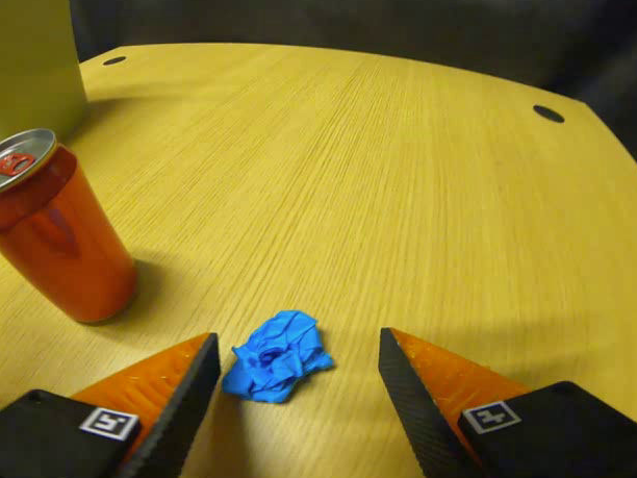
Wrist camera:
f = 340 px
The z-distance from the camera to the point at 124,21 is 54 centimetres.
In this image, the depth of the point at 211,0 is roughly 49 centimetres.
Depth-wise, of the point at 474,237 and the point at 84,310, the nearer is the point at 84,310.
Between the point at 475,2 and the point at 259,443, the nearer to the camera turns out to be the point at 259,443.
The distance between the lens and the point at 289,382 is 15 centimetres.
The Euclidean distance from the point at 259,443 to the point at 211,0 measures 79 centimetres.
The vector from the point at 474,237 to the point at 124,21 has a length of 91 centimetres.
